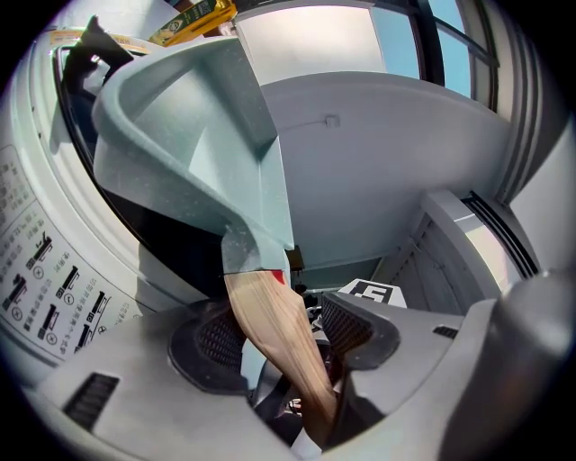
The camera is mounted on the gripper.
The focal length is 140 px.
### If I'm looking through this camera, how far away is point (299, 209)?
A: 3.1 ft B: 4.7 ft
B

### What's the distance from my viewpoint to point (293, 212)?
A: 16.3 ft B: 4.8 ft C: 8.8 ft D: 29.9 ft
B

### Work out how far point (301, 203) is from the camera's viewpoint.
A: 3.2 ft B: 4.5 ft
B

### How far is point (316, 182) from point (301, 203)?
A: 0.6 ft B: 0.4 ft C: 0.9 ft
C

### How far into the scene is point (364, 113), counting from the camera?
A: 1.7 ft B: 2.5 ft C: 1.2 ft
B

